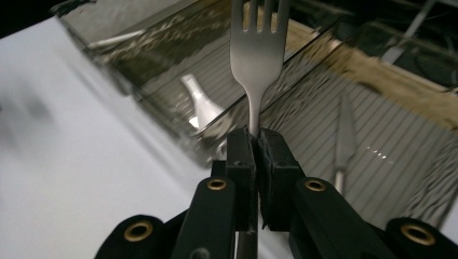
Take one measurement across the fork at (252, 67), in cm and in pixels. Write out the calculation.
Actual size: about 1.8 cm
Edges: (231, 67), (281, 69)
Size in the image = sqrt((281 - 231)^2 + (69 - 67)^2) = 50 px
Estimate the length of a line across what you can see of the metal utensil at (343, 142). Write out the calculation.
Actual size: about 2.1 cm
Edges: (337, 142), (355, 144)
Size in the image = sqrt((355 - 337)^2 + (144 - 142)^2) = 18 px
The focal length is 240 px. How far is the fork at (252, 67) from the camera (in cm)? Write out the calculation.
Distance = focal length * actual size / size in the image = 240 * 1.8 / 50 = 8.6 cm
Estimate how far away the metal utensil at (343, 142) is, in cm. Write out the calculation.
Distance = focal length * actual size / size in the image = 240 * 2.1 / 18 = 28.0 cm
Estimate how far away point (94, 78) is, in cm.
36.7
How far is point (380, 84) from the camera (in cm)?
31.7
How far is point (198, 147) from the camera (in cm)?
23.1
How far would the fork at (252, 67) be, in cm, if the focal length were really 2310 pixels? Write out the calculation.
Distance = focal length * actual size / size in the image = 2310 * 1.8 / 50 = 83.2 cm
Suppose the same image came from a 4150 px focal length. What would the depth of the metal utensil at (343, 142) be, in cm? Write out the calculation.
Distance = focal length * actual size / size in the image = 4150 * 2.1 / 18 = 484.2 cm
